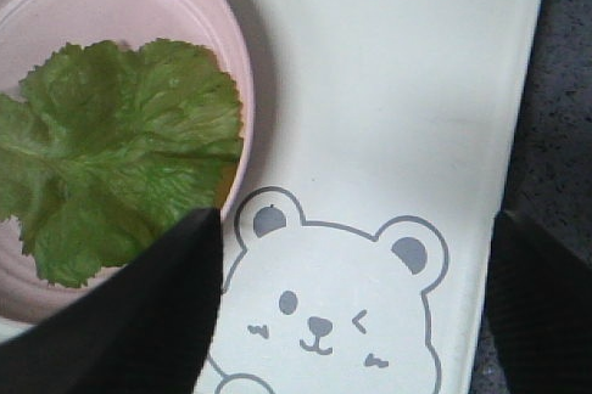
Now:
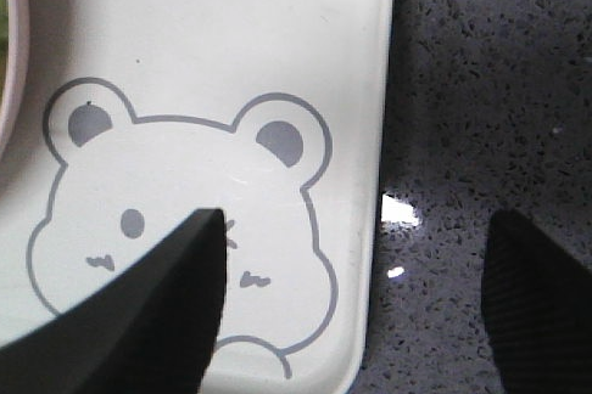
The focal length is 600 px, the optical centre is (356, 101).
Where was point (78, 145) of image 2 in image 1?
[258, 236]
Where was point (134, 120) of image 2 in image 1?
[303, 223]
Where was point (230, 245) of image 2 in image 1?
[360, 329]
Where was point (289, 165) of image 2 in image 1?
[414, 273]
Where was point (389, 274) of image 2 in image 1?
[483, 371]
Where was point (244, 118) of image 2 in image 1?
[384, 232]
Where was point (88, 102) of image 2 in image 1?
[271, 205]
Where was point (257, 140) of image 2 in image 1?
[392, 250]
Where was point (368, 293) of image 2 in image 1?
[468, 385]
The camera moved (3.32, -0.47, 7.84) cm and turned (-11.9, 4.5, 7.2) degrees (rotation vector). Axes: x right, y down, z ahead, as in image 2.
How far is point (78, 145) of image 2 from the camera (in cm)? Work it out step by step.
Match in image 1: (258, 236)
Lens distortion: small
Corrected for the turn = (258, 236) rotated by (11.9, -4.5, -7.2) degrees = (222, 124)
Disparity in x = 222 − 78 = 144 px
Pixels from centre = 222 − 356 = -134 px
Depth = (focal length × move right − pixels from centre × move ahead) / disparity = (600 × 3.32 − (-134) × 7.84) / 144 = (1992 − (-1050.56)) / 144 = 3042.56 / 144 = 21.1 cm
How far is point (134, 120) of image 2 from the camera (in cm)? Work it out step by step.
Match in image 1: (303, 223)
Lens distortion: small
Corrected for the turn = (303, 223) rotated by (11.9, -4.5, -7.2) degrees = (264, 106)
Disparity in x = 264 − 134 = 130 px
Pixels from centre = 264 − 356 = -92 px
Depth = (focal length × move right − pixels from centre × move ahead) / disparity = (600 × 3.32 − (-92) × 7.84) / 130 = (1992 − (-721.28)) / 130 = 2713.28 / 130 = 20.9 cm
